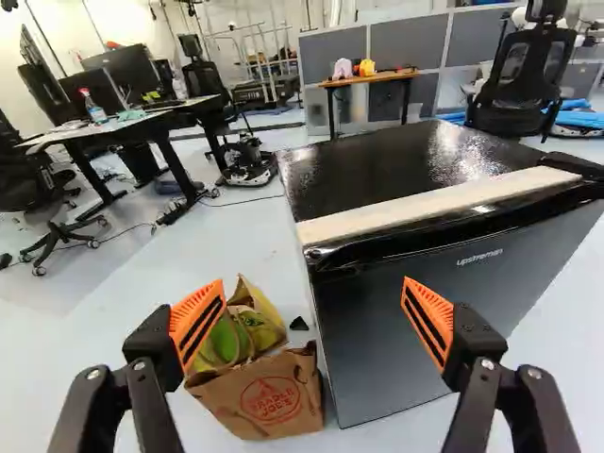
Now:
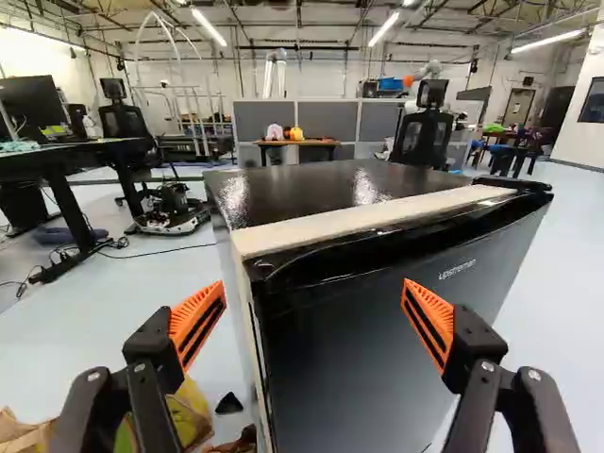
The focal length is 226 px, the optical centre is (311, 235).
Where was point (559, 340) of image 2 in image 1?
out of view
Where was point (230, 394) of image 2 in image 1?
[299, 317]
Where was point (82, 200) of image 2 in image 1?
[182, 157]
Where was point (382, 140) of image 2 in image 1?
[476, 63]
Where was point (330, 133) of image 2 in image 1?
[410, 59]
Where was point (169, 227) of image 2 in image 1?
[248, 180]
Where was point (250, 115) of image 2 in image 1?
[316, 50]
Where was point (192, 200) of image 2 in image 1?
[264, 153]
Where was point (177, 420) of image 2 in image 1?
[263, 328]
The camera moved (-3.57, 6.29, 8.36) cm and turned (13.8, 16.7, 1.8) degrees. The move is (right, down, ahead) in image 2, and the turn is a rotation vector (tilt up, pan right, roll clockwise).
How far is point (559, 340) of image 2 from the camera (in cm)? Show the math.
Same point in image 1: out of view, so can't triangulate
Depth ≈ 99.7 cm
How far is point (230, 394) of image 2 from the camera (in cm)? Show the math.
Same point in image 1: (299, 317)
Lens distortion: small
Corrected for the turn = (299, 317) rotated by (-13.8, -16.7, -1.8) degrees = (227, 396)
Parallax in x = 227 - 230 = -3 px, too small to triangulate
Depth ≈ 79.5 cm
